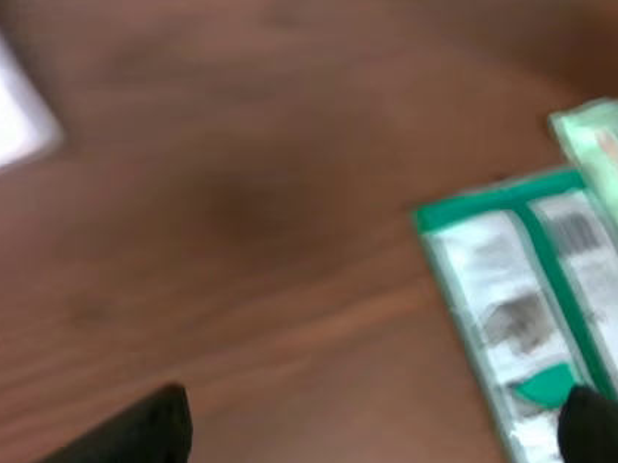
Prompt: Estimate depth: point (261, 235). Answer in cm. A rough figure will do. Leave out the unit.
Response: 32

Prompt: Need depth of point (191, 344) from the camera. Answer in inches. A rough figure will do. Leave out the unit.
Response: 12

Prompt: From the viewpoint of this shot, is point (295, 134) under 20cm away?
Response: No

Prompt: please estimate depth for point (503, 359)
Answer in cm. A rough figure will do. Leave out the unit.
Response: 28

